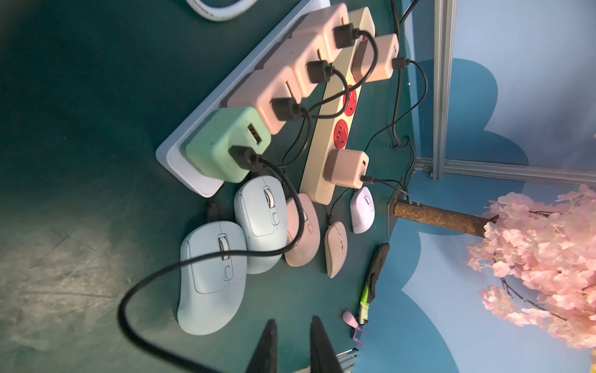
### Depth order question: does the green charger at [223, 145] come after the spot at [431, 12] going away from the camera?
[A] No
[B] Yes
[A]

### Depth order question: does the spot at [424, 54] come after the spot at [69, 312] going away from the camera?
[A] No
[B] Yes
[B]

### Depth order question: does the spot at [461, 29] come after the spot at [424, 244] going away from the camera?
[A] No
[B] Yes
[A]

